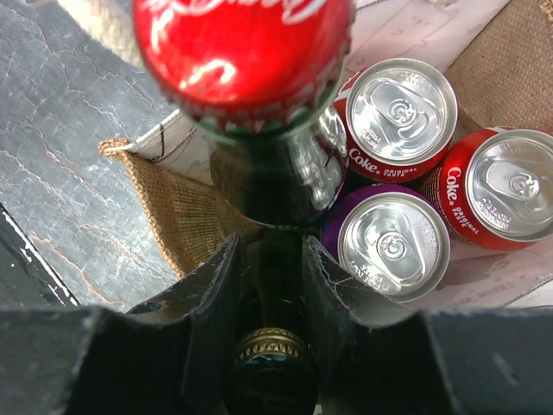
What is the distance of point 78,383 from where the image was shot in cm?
3.0

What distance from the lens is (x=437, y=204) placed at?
0.178m

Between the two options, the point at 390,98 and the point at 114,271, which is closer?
the point at 390,98

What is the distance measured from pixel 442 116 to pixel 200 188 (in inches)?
5.64

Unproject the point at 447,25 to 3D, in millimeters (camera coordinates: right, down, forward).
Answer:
(91, -97, 177)

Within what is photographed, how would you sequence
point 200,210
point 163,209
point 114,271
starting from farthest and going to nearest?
point 114,271 → point 200,210 → point 163,209

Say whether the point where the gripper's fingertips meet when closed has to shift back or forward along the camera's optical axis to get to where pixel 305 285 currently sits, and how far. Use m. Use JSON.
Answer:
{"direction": "back", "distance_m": 0.025}

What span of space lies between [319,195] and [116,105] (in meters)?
0.243

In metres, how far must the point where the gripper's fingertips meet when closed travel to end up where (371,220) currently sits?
0.051

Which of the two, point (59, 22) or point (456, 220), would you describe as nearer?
point (456, 220)

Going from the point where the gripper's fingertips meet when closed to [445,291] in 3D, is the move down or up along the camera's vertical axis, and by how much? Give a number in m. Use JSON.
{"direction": "down", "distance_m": 0.030}

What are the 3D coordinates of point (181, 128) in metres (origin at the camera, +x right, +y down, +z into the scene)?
(-0.041, -0.035, 0.146)

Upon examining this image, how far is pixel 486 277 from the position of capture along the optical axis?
6.79 inches

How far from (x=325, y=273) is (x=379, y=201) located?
3.05 inches

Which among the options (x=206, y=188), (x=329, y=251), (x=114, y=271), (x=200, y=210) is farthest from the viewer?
(x=114, y=271)

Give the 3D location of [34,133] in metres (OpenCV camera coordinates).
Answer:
(-0.216, -0.067, 0.299)

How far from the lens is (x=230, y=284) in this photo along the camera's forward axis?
0.337 feet

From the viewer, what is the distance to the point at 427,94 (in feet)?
0.536

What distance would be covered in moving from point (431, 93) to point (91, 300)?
11.77 inches

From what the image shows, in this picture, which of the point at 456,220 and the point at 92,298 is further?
the point at 92,298

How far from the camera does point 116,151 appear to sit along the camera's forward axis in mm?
129

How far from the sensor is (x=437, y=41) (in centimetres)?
19.3

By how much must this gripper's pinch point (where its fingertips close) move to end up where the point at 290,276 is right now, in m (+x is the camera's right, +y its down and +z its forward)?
(0.008, 0.011, -0.009)

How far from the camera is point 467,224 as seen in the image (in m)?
0.166

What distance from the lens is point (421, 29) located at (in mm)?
179

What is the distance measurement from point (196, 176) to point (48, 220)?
0.177 meters

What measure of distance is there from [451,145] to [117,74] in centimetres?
27.5
